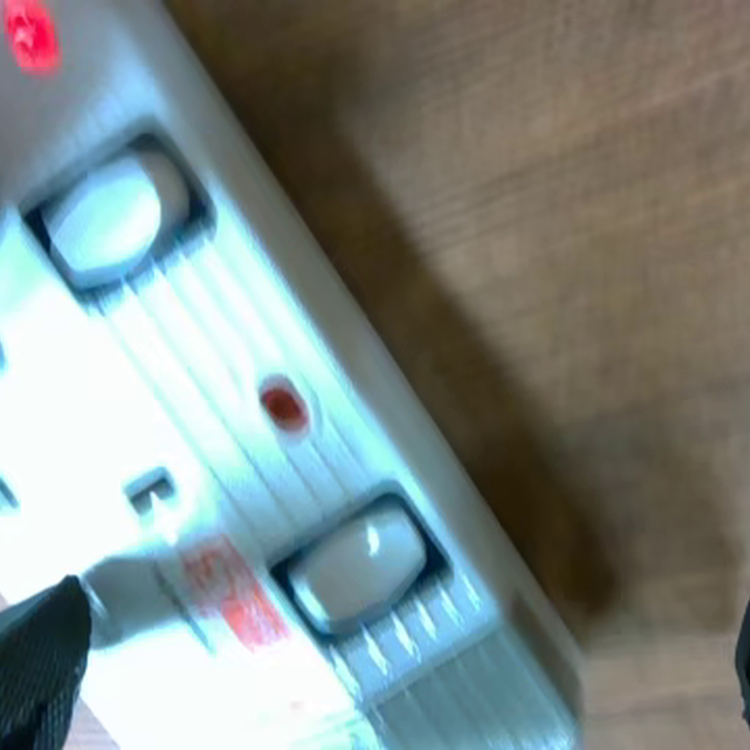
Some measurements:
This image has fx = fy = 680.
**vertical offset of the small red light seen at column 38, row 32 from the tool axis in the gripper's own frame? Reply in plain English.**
In the tool frame, the vertical correction needed to align with the small red light seen at column 38, row 32 is 7.5cm up.

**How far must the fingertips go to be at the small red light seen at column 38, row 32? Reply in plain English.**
Measured from the fingertips, the small red light seen at column 38, row 32 is 8.8cm away.

